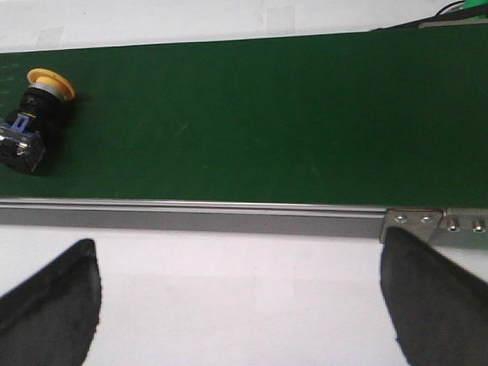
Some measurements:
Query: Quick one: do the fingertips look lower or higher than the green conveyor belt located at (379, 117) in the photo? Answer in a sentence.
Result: The fingertips are lower in the photo.
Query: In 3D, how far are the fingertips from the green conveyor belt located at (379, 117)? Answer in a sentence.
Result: Measured from the fingertips, the green conveyor belt is 21.9 cm away.
